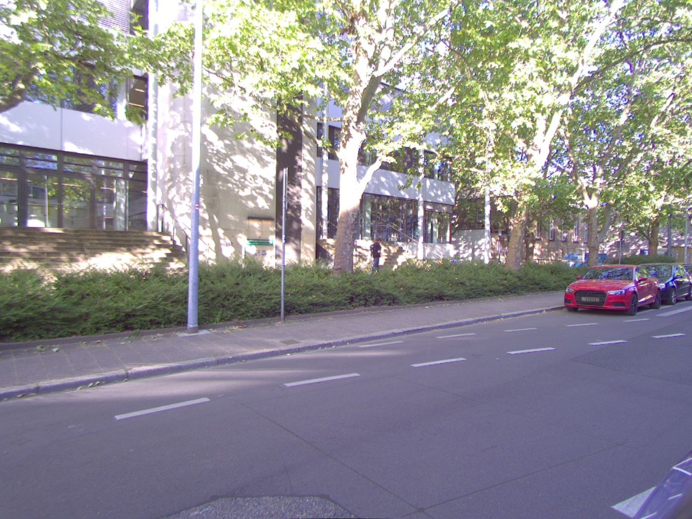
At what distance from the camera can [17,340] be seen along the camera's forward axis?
647 centimetres

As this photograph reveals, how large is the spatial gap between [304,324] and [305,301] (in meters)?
1.06

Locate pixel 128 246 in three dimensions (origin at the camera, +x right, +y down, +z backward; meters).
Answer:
(-7.42, -0.44, -14.55)

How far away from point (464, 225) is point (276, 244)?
3539cm

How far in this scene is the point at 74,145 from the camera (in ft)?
58.2

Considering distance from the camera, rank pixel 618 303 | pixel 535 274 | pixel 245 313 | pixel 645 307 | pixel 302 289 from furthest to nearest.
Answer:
1. pixel 535 274
2. pixel 645 307
3. pixel 618 303
4. pixel 302 289
5. pixel 245 313

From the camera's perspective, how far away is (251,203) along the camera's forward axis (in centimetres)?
1773

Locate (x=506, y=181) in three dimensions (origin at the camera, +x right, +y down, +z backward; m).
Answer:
(5.50, -2.58, -14.76)

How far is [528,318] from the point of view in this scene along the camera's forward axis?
11098 mm

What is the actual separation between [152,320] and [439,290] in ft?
26.9

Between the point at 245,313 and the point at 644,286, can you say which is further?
the point at 644,286

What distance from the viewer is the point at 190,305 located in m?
7.92

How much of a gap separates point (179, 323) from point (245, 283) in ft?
6.18

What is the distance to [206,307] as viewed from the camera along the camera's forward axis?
8776 mm

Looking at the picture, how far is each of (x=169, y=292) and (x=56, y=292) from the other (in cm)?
184

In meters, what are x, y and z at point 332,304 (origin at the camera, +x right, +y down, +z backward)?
(-0.33, 1.05, -10.45)

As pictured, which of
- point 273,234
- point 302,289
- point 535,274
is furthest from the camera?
point 273,234

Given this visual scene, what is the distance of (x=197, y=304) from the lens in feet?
27.3

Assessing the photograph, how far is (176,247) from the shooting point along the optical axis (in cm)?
1642

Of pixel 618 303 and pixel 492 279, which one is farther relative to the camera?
pixel 492 279

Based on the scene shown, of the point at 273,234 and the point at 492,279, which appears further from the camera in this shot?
the point at 273,234

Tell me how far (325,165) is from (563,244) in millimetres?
42818

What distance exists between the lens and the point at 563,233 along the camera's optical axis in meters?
53.7
